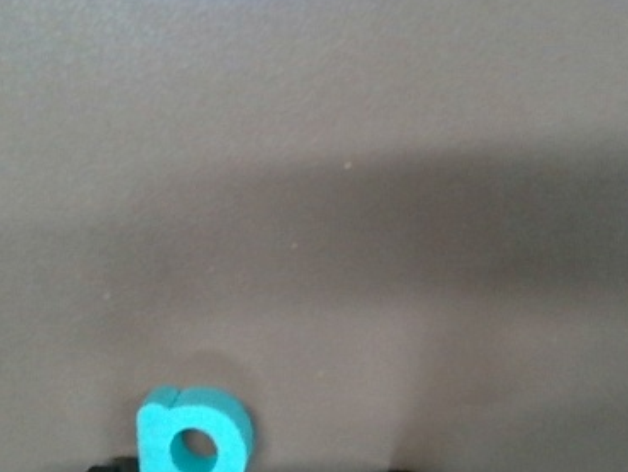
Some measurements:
is the spot at 557,316 further away than 60 millimetres from cam
Answer: Yes
How far does the camera sit from the spot at 228,304? Use a full sentence.
Answer: Seen from the camera, the spot at 228,304 lies at a depth of 141 millimetres.
I'd like the distance from the camera to the spot at 446,253. Tell me briefly.
Answer: The scene depth at the spot at 446,253 is 135 millimetres.
